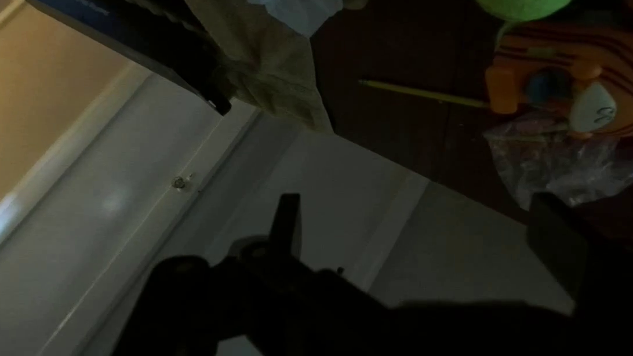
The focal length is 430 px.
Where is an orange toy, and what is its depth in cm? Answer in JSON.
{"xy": [626, 72], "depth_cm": 23.5}
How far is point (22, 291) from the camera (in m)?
1.85
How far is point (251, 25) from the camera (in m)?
0.54
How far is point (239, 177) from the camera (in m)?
2.19
